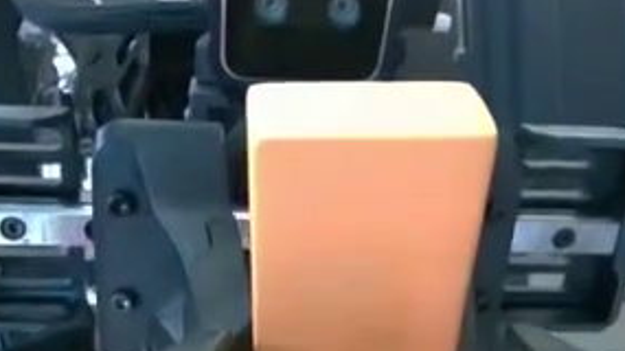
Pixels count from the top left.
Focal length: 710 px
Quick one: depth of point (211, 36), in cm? About 18 centimeters
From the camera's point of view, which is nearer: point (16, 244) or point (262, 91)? Point (262, 91)
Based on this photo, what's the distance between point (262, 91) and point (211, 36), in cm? About 10 centimeters
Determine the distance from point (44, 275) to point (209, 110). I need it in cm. About 6 centimeters
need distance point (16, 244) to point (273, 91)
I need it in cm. About 11 centimeters
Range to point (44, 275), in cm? About 18 centimeters
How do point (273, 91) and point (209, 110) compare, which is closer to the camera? Point (273, 91)
